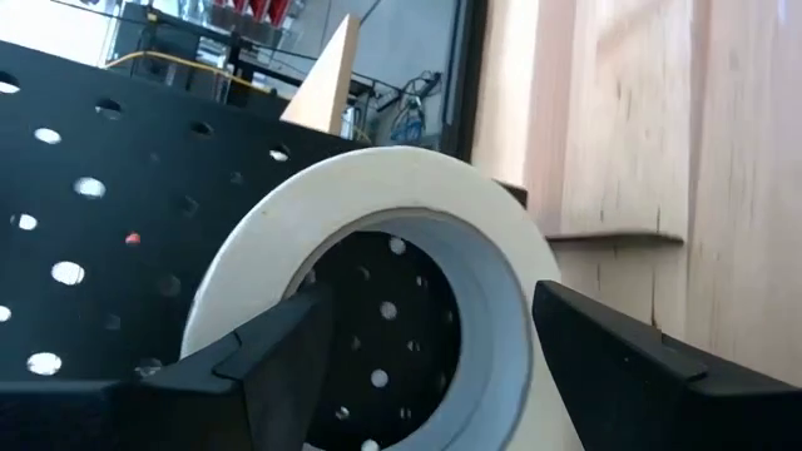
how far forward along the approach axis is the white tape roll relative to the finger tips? roughly 0.010 m
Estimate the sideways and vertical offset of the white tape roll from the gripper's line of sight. left 0.010 m and up 0.027 m
